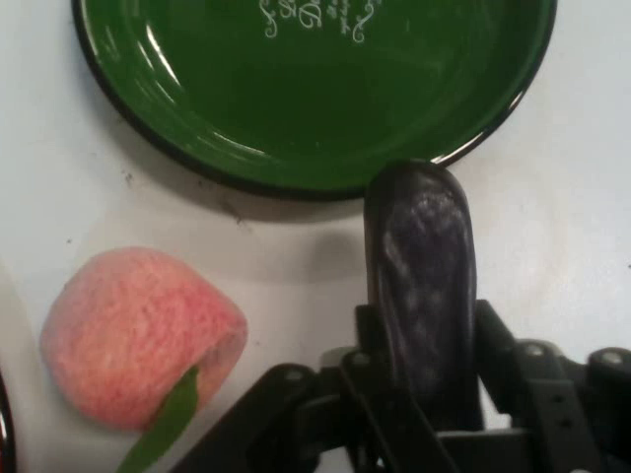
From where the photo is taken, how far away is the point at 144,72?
0.881 feet

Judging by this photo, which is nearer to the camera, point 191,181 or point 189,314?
point 189,314

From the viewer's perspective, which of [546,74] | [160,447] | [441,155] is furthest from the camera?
[546,74]

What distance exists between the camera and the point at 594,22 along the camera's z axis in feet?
0.984

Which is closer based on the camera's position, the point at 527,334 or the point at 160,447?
the point at 160,447

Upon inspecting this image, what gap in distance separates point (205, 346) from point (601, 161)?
20.4 cm

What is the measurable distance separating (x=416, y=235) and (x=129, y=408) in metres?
0.113

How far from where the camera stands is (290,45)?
0.926 ft

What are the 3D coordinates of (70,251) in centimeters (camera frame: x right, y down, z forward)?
(-11.0, 0.7, 27.0)

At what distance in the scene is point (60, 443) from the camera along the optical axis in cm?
25.4

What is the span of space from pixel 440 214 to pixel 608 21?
19.9cm

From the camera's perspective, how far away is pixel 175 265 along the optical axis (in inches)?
8.84

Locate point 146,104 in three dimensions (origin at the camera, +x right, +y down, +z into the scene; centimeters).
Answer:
(-7.3, -5.7, 25.8)

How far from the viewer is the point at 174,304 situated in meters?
0.210

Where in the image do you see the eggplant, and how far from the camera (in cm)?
[421,265], 16.6 cm

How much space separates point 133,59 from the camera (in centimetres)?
26.8

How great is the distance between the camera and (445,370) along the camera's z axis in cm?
15.9

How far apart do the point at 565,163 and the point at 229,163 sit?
6.22 inches

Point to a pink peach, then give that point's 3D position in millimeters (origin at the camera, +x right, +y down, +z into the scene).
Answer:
[139, 340], at (-60, 35, 202)
